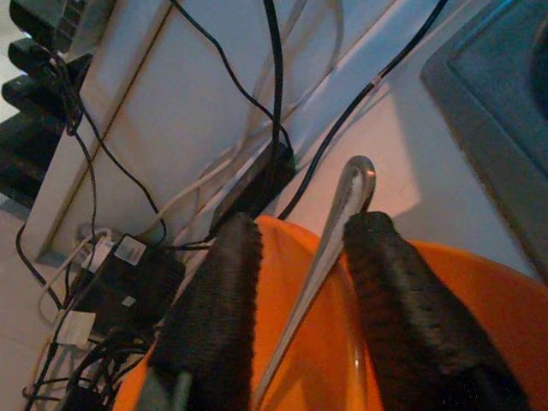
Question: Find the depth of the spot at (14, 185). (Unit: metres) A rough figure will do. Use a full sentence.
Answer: The distance from the camera to the spot at (14, 185) is 0.53m.

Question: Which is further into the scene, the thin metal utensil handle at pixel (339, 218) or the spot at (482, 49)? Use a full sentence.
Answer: Comparing how far the thin metal utensil handle at pixel (339, 218) and the spot at (482, 49) are from the camera, the farther is the spot at (482, 49).

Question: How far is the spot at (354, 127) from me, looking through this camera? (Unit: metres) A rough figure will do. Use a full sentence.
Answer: Seen from the camera, the spot at (354, 127) lies at a depth of 0.32m.

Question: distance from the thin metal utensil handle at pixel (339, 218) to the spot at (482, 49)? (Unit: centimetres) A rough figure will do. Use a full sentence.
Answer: The actual distance between the thin metal utensil handle at pixel (339, 218) and the spot at (482, 49) is close to 20cm.

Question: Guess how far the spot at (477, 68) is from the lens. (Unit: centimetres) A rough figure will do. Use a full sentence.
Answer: In this image, the depth of the spot at (477, 68) is roughly 22cm.

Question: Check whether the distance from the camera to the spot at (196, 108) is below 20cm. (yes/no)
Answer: No

